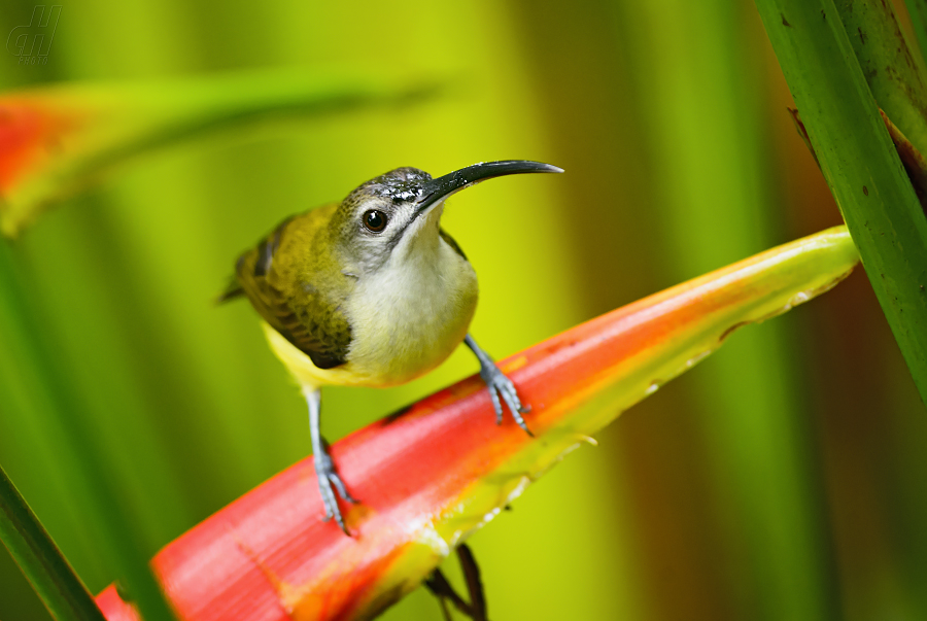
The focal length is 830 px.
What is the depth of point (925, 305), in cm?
11.7
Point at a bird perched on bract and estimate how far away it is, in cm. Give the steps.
Position in the image: (372, 296)
Opposite edges: (319, 490), (468, 166)
Span in pixels = √((468 - 319)² + (490 - 166)²) = 357 px
Real span ≈ 7.9 cm
Distance = focal length × real span / span in pixels = 830 × 7.9 / 357 = 18.4 cm
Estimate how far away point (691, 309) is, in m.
0.14
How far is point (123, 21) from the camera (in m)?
0.27
